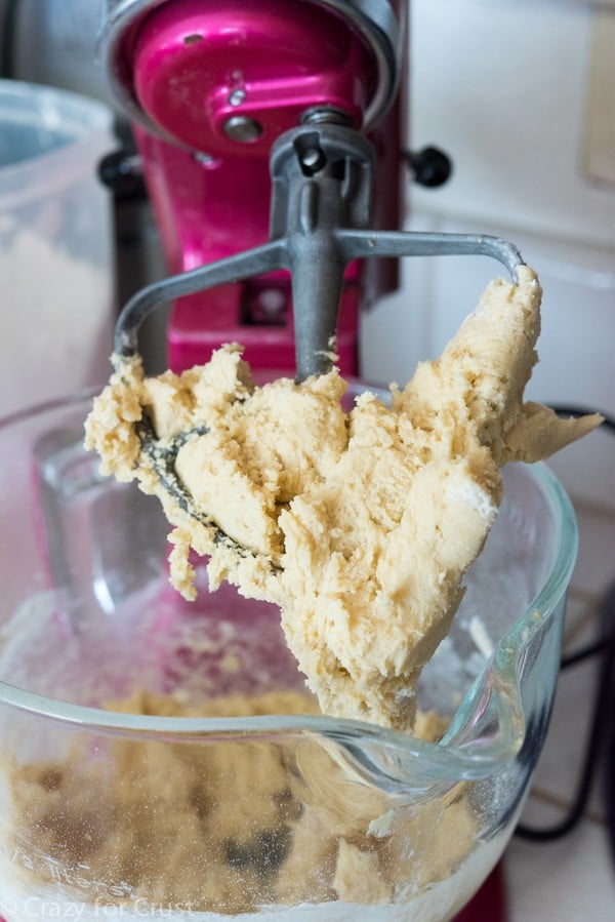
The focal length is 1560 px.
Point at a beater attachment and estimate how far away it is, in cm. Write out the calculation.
Position in the image: (311, 241)
Opposite edges: (117, 330), (498, 238)
Size in pixels = sqrt((498 - 117)**2 + (330 - 238)**2) = 392 px
Physical size ~ 13.2 cm
Distance = focal length * physical size / size in pixels = 1560 * 13.2 / 392 = 52.5 cm
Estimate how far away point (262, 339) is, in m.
0.65
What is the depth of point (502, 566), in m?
0.64
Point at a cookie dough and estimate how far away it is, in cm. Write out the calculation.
Position in the image: (340, 491)
Opposite edges: (103, 471), (599, 422)
Size in pixels = sqrt((599 - 103)**2 + (471 - 422)**2) = 498 px
Physical size ~ 16.0 cm
Distance = focal length * physical size / size in pixels = 1560 * 16.0 / 498 = 50.1 cm
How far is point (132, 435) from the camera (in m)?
0.53
